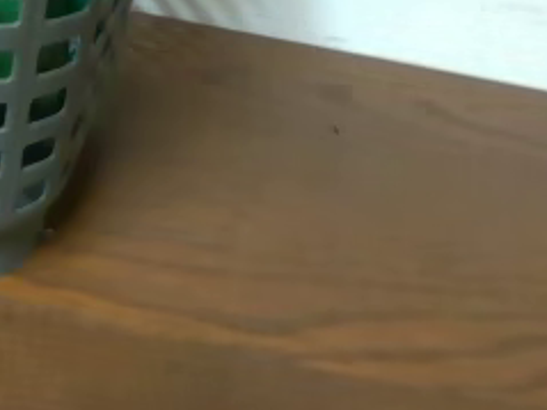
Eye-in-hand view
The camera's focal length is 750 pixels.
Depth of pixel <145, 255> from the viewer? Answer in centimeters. roughly 36.8 centimeters
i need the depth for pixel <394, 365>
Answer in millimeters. roughly 352 millimeters
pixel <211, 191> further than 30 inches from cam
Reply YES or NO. NO
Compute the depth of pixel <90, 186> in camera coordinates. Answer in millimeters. roughly 401 millimeters
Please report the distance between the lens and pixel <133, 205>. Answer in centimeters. roughly 39.7 centimeters
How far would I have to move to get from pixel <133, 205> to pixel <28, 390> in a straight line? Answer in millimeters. roughly 131 millimeters
